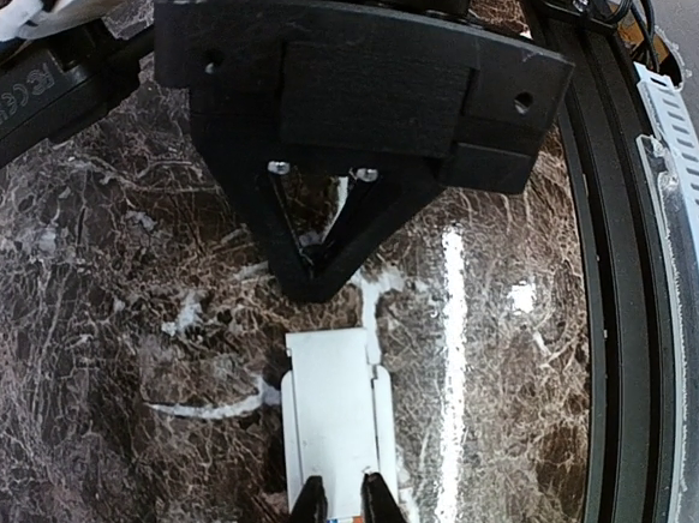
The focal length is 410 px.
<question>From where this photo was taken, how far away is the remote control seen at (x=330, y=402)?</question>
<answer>12.3 centimetres</answer>
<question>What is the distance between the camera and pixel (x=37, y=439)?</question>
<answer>12.6 centimetres</answer>
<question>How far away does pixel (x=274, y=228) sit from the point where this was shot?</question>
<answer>11.1 centimetres</answer>
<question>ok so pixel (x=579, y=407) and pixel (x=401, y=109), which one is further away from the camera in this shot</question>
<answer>Pixel (x=579, y=407)</answer>
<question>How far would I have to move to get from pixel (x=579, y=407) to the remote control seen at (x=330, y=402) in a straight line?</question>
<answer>10.9 centimetres</answer>
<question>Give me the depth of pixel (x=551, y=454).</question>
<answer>14.3 centimetres</answer>
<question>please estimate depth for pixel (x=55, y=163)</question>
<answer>16.4 centimetres</answer>
